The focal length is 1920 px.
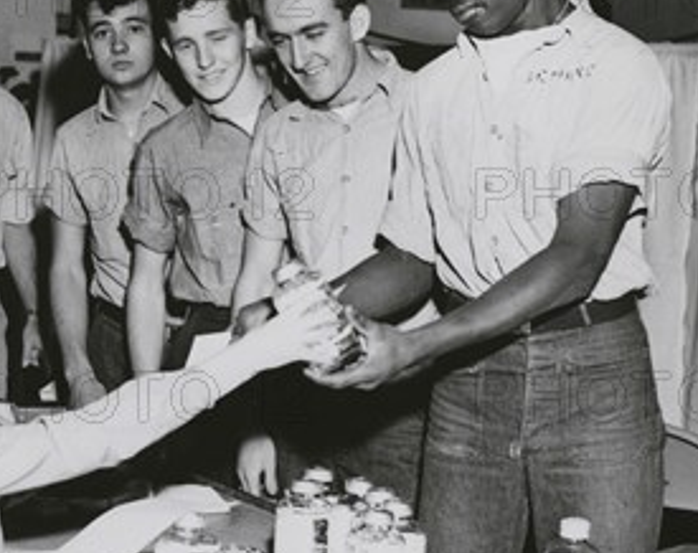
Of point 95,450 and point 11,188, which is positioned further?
point 11,188

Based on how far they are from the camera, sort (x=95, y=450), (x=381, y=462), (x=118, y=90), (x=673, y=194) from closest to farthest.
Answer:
(x=95, y=450), (x=381, y=462), (x=118, y=90), (x=673, y=194)

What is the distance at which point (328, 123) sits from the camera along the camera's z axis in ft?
16.1

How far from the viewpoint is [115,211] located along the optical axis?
19.8ft

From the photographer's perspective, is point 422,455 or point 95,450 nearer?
point 95,450

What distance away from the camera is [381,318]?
14.4 ft

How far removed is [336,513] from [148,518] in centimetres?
56

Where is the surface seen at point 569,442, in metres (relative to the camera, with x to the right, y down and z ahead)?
(0.44, 0.34, 3.89)

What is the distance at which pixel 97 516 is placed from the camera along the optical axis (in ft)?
13.7

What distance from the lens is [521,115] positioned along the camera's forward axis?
3.97m

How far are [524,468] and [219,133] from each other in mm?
1800

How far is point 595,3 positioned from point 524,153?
5.75 meters

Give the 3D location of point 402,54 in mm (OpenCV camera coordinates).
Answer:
(231, -971, 8485)

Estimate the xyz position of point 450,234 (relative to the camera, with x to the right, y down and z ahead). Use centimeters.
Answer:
(22, -9, 414)

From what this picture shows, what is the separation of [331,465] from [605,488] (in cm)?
147

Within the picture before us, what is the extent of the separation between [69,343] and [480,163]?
2252mm

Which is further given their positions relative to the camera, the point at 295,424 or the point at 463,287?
the point at 295,424

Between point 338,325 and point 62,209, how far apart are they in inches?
105

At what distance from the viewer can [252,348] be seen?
353cm

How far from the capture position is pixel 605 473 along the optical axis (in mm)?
3873

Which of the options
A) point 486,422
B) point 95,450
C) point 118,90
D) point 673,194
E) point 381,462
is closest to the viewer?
point 95,450

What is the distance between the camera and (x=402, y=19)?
1440 cm

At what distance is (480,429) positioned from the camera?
4003 mm
